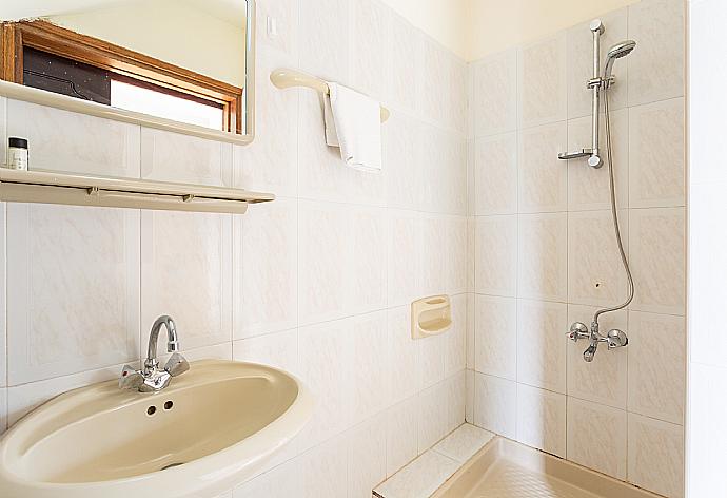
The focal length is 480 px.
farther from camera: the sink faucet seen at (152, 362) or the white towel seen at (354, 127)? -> The farther one is the white towel.
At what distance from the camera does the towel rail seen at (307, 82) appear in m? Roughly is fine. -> Its depth is about 1.2 m.
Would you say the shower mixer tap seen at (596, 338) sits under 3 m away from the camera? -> Yep.
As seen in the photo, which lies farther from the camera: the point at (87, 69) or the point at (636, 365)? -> The point at (636, 365) is the more distant one.
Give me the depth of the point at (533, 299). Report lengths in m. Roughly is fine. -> 1.7 m or so.
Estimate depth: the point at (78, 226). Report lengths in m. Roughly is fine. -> 0.9 m.
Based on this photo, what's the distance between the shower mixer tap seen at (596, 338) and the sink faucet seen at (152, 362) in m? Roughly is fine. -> Just about 1.3 m.
